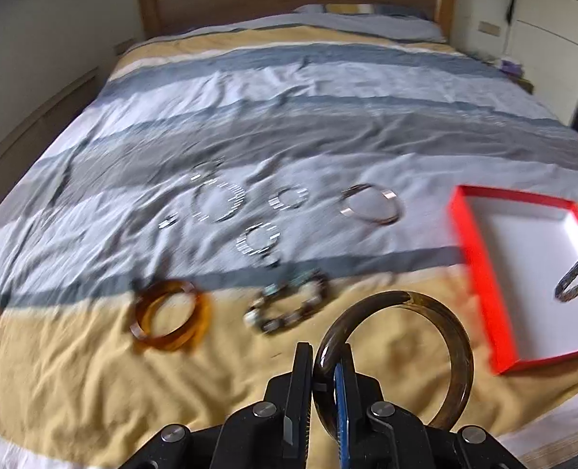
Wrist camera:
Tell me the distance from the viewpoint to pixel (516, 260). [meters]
Estimated at 0.261 meters.

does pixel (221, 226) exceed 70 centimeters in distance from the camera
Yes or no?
No.

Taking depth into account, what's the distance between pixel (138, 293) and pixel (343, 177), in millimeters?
About 279 millimeters apart.

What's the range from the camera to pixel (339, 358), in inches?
Somewhere near 4.0 inches.

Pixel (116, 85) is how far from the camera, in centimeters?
Pixel (116, 85) sits about 99.7 centimeters away.

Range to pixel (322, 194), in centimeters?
35.2 centimeters.

